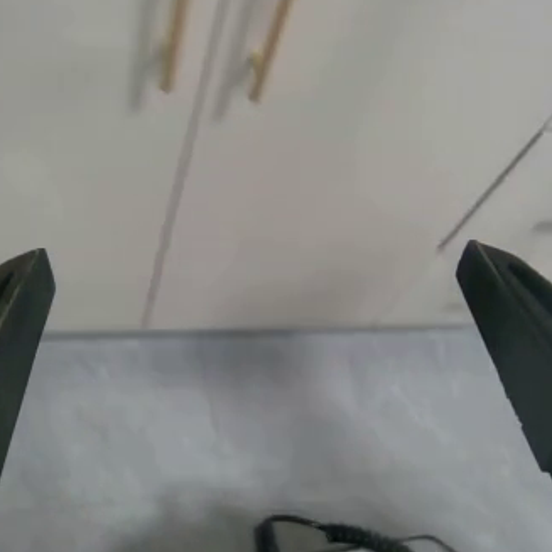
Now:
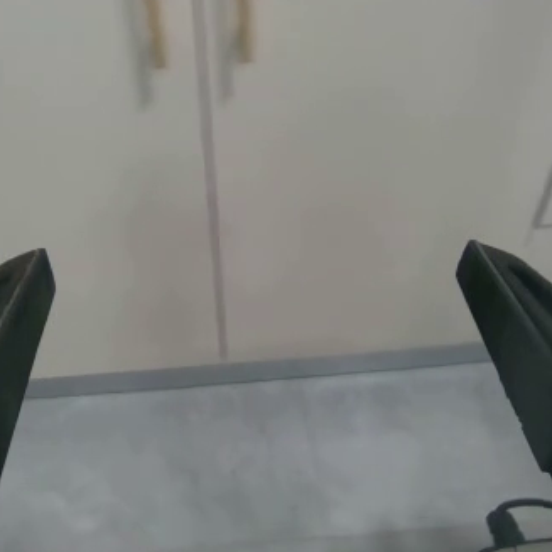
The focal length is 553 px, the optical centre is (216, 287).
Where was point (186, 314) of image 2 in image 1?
[118, 289]
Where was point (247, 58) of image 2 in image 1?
[254, 87]
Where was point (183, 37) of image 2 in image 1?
[196, 57]
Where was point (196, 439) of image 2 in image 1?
[103, 393]
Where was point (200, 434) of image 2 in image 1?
[106, 388]
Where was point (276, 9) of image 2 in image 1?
[297, 50]
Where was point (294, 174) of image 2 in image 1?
[260, 190]
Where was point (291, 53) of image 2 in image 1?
[296, 90]
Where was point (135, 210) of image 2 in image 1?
[95, 200]
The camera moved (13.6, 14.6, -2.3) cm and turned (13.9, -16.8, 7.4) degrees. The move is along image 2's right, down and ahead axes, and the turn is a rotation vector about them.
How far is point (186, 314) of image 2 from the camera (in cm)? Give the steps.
Same point in image 1: (118, 289)
Lens distortion: small
Without the rotation = (118, 289) rotated by (-13.9, 16.8, -7.4) degrees = (291, 428)
Parallax in y = 428 - 314 = 114 px
Pixels from centre = 428 - 287 = 141 px
Depth = (focal length * move down - pixels from centre * move ahead) / parallax = (553 * 14.6 - 141 * (-2.3)) / 114 = (8073.8 - (-324.3)) / 114 = 8398.1 / 114 = 73.7 cm
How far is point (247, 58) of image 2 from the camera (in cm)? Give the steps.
Same point in image 1: (254, 87)
Lens distortion: small
Without the rotation = (254, 87) rotated by (-13.9, 16.8, -7.4) degrees = (400, 209)
Parallax in x = 400 - 247 = 153 px
Pixels from centre = 400 - 216 = 184 px
Depth = (focal length * move right - pixels from centre * move ahead) / parallax = (553 * 13.6 - 184 * (-2.3)) / 153 = (7520.8 - (-423.2)) / 153 = 7944 / 153 = 51.9 cm
